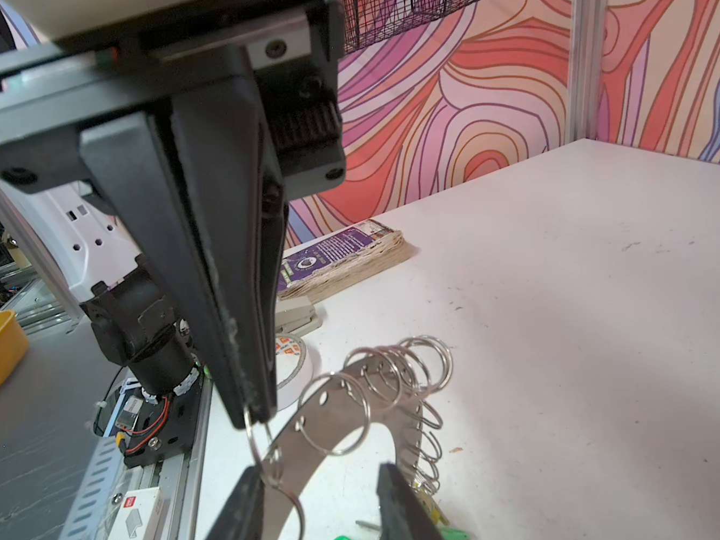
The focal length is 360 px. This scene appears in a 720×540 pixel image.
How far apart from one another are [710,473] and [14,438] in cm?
65.6

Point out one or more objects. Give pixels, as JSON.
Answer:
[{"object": "key ring", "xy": [322, 420]}]

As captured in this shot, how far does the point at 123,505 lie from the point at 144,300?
0.551 feet

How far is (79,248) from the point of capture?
1.002 ft

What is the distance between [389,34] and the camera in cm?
55.8

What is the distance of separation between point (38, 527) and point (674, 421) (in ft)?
1.725

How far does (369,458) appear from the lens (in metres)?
0.296

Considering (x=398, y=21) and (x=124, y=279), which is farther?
(x=398, y=21)

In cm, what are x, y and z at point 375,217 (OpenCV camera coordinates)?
(2.4, -8.9, 67.8)

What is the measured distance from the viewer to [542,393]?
31.7cm

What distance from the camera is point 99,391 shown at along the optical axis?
0.432 meters

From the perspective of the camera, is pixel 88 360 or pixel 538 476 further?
pixel 88 360

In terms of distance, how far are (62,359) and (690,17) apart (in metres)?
1.015

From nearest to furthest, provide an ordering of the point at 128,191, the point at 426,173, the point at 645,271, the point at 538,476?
the point at 128,191 → the point at 538,476 → the point at 645,271 → the point at 426,173

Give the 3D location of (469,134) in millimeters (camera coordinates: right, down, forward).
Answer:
(198, -236, 713)

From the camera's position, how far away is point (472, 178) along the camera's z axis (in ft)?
2.473

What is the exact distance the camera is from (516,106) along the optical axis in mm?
716

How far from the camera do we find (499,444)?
28.7 centimetres
